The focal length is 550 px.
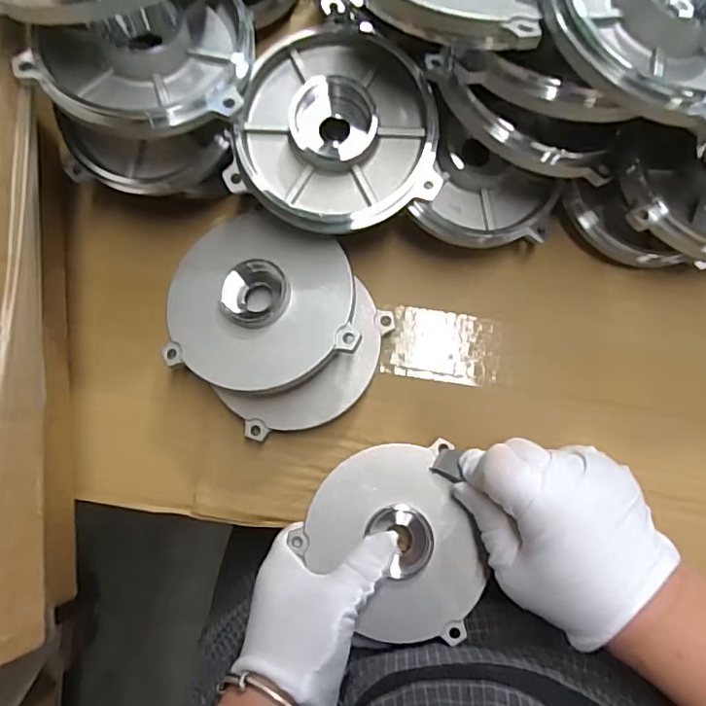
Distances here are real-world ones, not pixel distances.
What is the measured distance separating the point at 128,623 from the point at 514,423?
99.2 centimetres

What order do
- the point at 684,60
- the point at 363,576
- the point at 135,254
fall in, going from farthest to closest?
the point at 135,254
the point at 363,576
the point at 684,60

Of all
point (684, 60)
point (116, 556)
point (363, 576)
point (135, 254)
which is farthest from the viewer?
point (116, 556)

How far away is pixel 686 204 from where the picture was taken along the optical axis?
31.7 centimetres

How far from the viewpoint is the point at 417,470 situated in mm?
341

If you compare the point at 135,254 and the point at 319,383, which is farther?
the point at 135,254

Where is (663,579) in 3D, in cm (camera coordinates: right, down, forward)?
(15.2, 11.1, 27.0)

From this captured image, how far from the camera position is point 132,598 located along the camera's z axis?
1046 mm

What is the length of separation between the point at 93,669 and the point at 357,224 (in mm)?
1138

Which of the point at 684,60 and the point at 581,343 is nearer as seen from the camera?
the point at 684,60

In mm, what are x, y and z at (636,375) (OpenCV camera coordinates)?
(180, 15, 350)

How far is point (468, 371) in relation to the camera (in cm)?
36.1

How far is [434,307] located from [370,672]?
22.3 cm

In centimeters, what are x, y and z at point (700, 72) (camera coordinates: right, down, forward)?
(15.6, -12.6, 24.7)

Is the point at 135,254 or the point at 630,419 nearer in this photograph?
the point at 630,419

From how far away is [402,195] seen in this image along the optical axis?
0.306m

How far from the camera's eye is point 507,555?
0.295 meters

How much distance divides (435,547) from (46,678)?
2.988 feet

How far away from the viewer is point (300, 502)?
0.360 m

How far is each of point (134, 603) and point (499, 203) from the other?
1040 millimetres

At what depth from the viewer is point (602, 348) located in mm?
355

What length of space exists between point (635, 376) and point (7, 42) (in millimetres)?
404

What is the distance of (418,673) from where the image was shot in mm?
288
